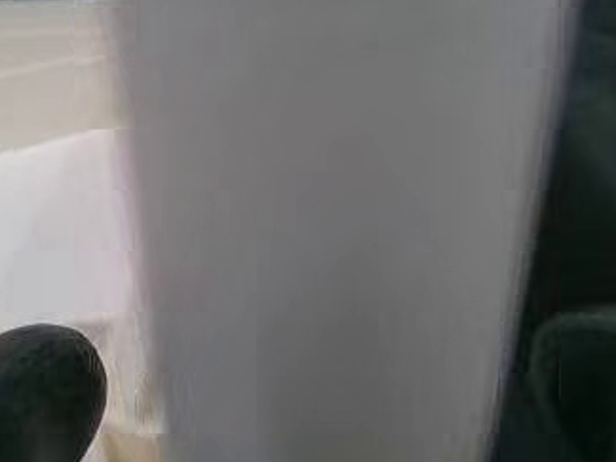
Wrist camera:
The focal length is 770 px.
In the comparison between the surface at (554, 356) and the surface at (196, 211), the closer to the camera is the surface at (196, 211).
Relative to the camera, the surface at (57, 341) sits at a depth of 9.5 cm.
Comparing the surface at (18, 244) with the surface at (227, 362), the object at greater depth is the surface at (18, 244).
